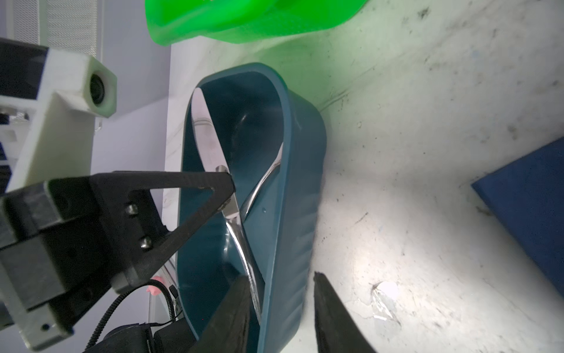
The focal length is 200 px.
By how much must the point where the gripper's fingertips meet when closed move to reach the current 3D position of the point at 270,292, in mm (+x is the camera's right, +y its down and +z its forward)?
(-4, 22, 31)

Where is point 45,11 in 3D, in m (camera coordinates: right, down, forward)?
(-0.303, -0.194, 0.256)

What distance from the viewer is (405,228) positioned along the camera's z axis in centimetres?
13.2

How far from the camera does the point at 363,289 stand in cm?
15.1

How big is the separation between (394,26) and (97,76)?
201 millimetres

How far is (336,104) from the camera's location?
0.543 ft

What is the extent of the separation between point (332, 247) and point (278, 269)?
6.1cm

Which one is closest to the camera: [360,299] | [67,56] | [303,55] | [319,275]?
[319,275]

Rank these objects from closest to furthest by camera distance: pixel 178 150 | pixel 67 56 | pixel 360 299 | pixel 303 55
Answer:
pixel 67 56, pixel 360 299, pixel 303 55, pixel 178 150

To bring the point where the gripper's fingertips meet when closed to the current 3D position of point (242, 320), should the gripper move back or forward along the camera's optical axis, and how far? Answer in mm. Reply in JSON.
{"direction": "back", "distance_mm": 18}

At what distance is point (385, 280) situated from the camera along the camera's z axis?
140mm

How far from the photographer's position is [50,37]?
26.5 centimetres

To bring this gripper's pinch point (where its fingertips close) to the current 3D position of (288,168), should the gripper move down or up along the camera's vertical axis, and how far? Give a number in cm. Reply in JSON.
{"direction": "up", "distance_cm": 5.2}

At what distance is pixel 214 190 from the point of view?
0.14 metres

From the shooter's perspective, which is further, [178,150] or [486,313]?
[178,150]

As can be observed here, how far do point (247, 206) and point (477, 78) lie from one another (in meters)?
0.22

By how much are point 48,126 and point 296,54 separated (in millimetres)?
188

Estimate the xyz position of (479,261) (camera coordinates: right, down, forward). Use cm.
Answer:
(10.9, 4.6, 10.7)

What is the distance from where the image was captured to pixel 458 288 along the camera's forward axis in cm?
11.3

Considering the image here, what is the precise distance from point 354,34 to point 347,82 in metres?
0.03

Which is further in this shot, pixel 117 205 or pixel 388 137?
pixel 388 137

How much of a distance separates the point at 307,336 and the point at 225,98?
23.7cm

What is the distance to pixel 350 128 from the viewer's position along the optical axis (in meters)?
0.16

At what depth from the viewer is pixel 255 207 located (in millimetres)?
236

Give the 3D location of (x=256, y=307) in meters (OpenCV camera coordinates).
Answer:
(-0.017, 0.098, 0.152)

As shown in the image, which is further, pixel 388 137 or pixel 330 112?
pixel 330 112

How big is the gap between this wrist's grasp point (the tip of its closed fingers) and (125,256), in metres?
0.09
